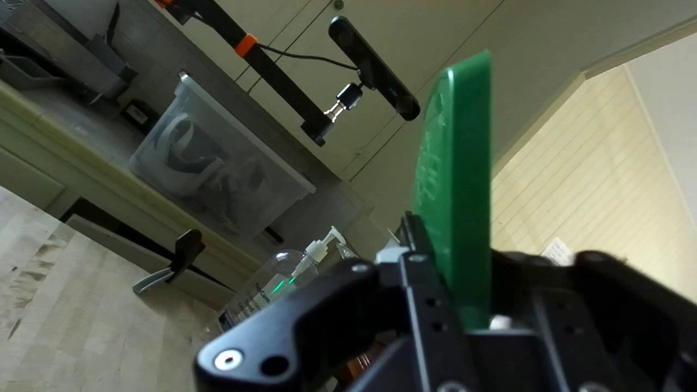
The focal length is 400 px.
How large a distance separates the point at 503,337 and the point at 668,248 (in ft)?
11.465

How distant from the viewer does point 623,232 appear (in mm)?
2579

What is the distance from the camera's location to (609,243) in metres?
2.577

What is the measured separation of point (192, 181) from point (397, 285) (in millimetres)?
985

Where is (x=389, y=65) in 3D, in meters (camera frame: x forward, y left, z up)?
(1.302, -0.123, 0.429)

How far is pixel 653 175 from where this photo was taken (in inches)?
97.21

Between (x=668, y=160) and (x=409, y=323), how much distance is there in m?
3.062

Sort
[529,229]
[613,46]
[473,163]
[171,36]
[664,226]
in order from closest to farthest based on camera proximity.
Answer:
[473,163] → [613,46] → [171,36] → [529,229] → [664,226]

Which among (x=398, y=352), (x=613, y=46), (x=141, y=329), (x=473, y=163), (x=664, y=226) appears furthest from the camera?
(x=664, y=226)

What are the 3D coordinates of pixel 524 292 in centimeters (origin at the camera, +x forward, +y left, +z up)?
(11.7, -5.1, -2.8)

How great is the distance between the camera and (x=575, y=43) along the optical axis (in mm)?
993

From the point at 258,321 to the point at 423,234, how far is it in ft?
0.233

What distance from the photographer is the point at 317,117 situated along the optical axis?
556 millimetres

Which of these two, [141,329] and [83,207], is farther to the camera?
[83,207]

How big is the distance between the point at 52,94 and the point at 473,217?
3.715 feet

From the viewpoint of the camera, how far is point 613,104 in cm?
213.8

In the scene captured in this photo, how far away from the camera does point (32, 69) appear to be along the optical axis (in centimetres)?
93.8

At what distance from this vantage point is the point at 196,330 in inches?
24.53

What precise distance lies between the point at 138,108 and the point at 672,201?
310.8 cm

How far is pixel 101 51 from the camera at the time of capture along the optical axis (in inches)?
42.56

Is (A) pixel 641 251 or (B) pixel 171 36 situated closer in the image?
(B) pixel 171 36

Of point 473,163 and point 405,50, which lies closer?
point 473,163

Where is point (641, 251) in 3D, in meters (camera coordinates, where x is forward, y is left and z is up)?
(2.717, -1.965, -0.368)
